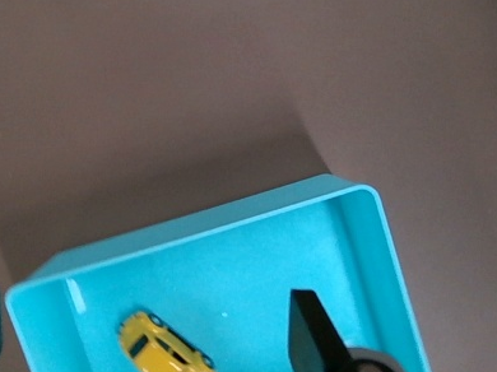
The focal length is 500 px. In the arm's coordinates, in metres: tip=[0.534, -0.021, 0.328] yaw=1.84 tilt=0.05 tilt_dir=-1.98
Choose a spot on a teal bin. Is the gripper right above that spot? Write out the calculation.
Teal bin: at (217, 270)
Where the gripper would land: (181, 152)
Error right in the image ≈ 0.036 m
Error up in the image ≈ -0.122 m
Image right, in the arm's axes = (cos(yaw), sin(yaw)) = (cos(1.84), sin(1.84)) = (-0.266, 0.964)
Image up, in the arm's axes = (-sin(yaw), cos(yaw)) = (-0.964, -0.266)
Move = error right × image right + error up × image up = 0.036 × (-0.266, 0.964) + (-0.122) × (-0.964, -0.266) = (0.108, 0.067) m
Target = tip + move = (0.534, -0.021) + (0.108, 0.067) = (0.642, 0.046) m
Distance to move = √(0.108² + 0.067²) = 0.127 m
Lined up (within 0.02 m)? 0.127 ≥ 0.02, so no
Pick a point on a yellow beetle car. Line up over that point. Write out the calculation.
Yellow beetle car: at (173, 366)
Where the gripper would land: (181, 152)
Error right in the image ≈ -0.007 m
Error up in the image ≈ -0.206 m
Image right, in the arm's axes = (cos(yaw), sin(yaw)) = (cos(1.84), sin(1.84)) = (-0.266, 0.964)
Image up, in the arm's axes = (-sin(yaw), cos(yaw)) = (-0.964, -0.266)
Move = error right × image right + error up × image up = -0.007 × (-0.266, 0.964) + (-0.206) × (-0.964, -0.266) = (0.200, 0.048) m
Target = tip + move = (0.534, -0.021) + (0.200, 0.048) = (0.734, 0.027) m
Distance to move = √(0.200² + 0.048²) = 0.206 m
Lined up before moving (within 0.02 m)? 0.206 ≥ 0.02, so no
